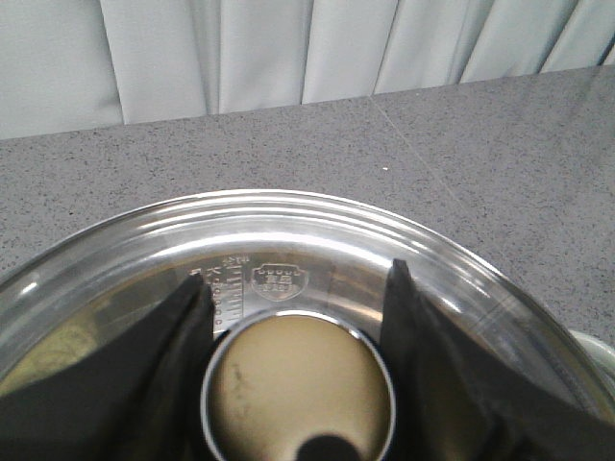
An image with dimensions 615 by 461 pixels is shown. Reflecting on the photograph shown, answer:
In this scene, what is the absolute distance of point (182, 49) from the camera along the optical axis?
431mm

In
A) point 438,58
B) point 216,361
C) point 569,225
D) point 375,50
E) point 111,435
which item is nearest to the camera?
point 111,435

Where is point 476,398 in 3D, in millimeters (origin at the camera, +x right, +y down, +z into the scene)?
(27, 30, 76)

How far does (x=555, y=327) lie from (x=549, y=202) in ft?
1.046

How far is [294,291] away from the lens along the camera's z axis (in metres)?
0.213

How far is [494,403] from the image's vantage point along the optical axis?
0.240 ft

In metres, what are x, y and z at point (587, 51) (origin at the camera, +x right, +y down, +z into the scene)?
(0.389, -0.220, 0.662)

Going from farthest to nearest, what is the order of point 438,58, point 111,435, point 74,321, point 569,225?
point 438,58 > point 569,225 > point 74,321 > point 111,435

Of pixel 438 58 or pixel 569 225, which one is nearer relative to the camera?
pixel 569 225

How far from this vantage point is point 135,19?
39.3 centimetres

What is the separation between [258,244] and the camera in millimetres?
204

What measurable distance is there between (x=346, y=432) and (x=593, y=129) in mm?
590

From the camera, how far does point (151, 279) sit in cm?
19.1

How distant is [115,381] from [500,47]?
62.5 centimetres

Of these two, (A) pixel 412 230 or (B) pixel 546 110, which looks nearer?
(A) pixel 412 230

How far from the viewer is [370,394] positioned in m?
0.101

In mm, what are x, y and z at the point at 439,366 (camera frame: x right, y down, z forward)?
(25, 30, 91)

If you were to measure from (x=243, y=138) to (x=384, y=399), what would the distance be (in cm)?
39.5

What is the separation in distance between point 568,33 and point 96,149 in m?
0.586

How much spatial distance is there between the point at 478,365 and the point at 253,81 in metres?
0.445

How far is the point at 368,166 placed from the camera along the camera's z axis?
0.464 meters

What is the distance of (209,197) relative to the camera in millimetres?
198
